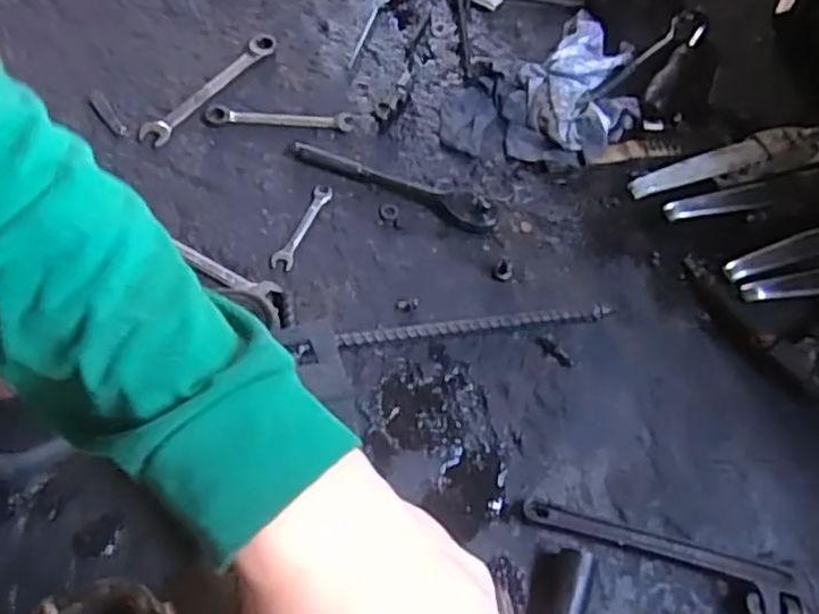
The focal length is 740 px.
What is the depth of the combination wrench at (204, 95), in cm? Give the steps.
Edges: (143, 141), (274, 37)
True size parallel to the image plane ~ 20.2 cm
Size in the image = sqrt((274 - 143)**2 + (141 - 37)**2) = 167 px
Depth = focal length * true size / size in the image = 740 * 20.2 / 167 = 89.5 cm
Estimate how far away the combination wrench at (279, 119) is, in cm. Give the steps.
Edges: (203, 116), (356, 122)
True size parallel to the image plane ~ 18.3 cm
Size in the image = sqrt((356 - 203)**2 + (122 - 116)**2) = 153 px
Depth = focal length * true size / size in the image = 740 * 18.3 / 153 = 88.5 cm
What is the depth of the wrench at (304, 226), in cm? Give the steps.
Edges: (325, 186), (277, 271)
True size parallel to the image plane ~ 10.9 cm
Size in the image = sqrt((325 - 277)**2 + (271 - 186)**2) = 98 px
Depth = focal length * true size / size in the image = 740 * 10.9 / 98 = 82.3 cm
